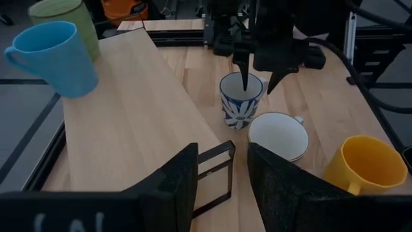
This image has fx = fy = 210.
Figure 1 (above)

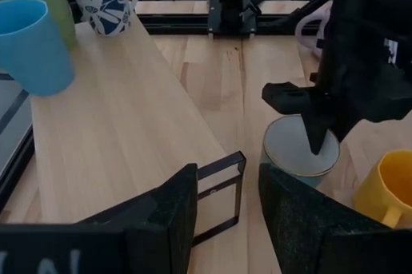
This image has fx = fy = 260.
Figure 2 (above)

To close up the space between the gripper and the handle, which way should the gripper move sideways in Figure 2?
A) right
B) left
A)
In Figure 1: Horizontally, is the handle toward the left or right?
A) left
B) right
A)
